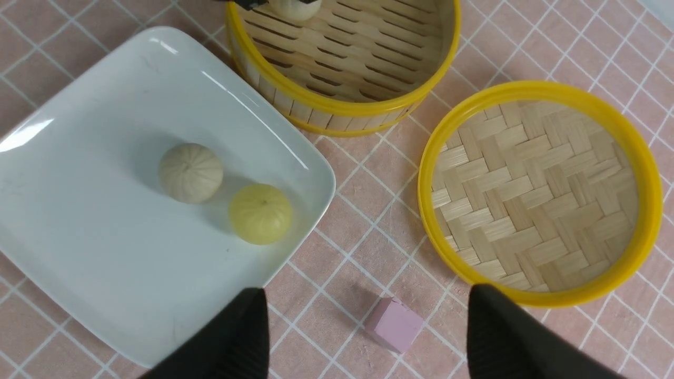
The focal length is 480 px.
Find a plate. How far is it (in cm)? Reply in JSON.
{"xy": [137, 257], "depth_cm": 41.1}
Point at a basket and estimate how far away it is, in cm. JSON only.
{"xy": [345, 67], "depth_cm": 47.1}
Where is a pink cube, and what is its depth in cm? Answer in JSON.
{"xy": [394, 324], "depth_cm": 41.5}
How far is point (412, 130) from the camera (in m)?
0.505
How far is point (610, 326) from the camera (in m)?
0.499
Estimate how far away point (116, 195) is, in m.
0.419
